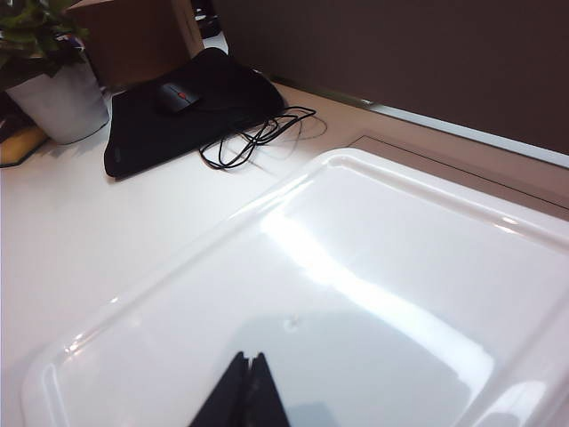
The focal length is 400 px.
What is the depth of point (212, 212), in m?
0.473
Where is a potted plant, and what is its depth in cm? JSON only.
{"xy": [46, 75], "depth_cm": 67.4}
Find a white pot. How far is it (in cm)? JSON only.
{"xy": [64, 102], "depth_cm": 72.3}
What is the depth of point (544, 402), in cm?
23.0
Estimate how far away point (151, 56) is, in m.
0.868
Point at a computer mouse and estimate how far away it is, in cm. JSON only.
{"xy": [172, 98], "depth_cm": 68.3}
